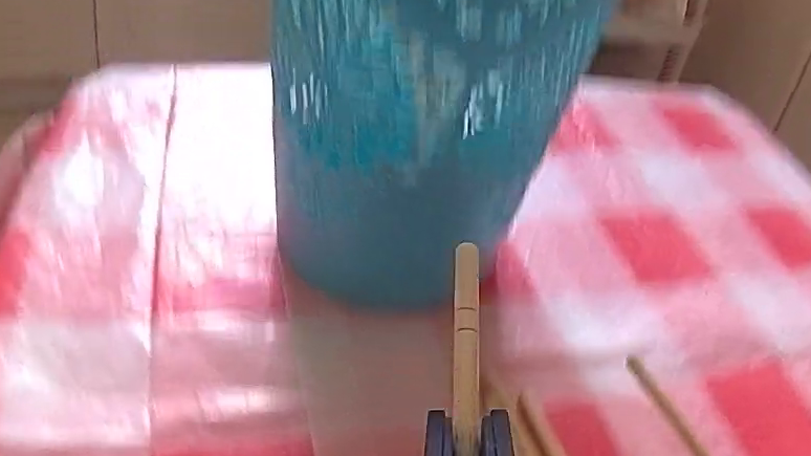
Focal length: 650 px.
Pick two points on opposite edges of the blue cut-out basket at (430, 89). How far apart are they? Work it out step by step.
True span ≈ 10.6 cm
Edge pixels: (271, 74), (581, 77)
Apparent span = sqrt((581 - 271)^2 + (77 - 74)^2) = 310 px
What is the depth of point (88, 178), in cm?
27.6
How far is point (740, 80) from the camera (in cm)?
105.8
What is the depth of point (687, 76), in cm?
119.3
